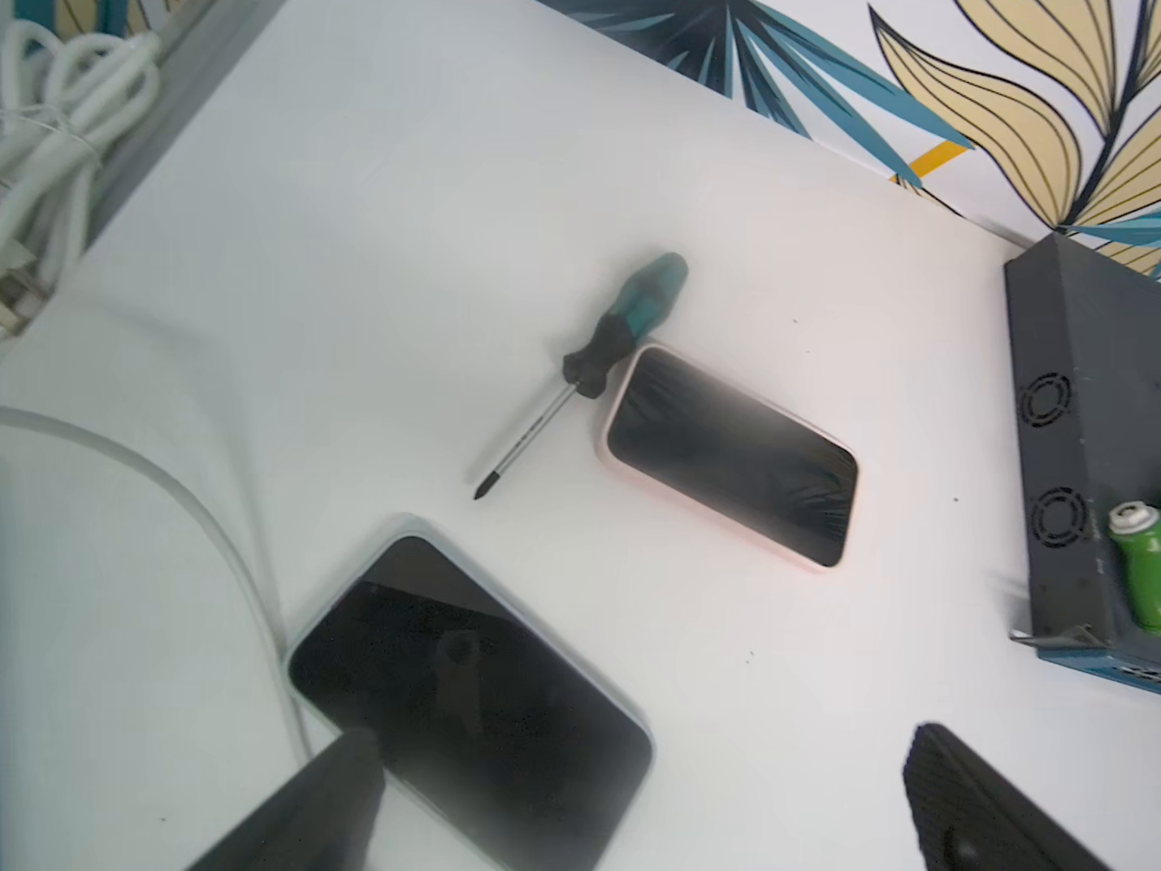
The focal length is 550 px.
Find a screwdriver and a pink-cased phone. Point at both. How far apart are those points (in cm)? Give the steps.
Screwdriver: pixel (645, 300), depth ≈ 29.6 cm
Pink-cased phone: pixel (656, 486), depth ≈ 28.8 cm
Offset across the image ≈ 9.4 cm
Depth offset = 29.6 - 28.8 = 0.8 cm
Distance = √(offset across the image² + depth offset²) = √(9.4² + 0.8²) = 9.4 cm
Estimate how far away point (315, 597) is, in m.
0.230
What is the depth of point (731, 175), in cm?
38.6
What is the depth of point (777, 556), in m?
0.301
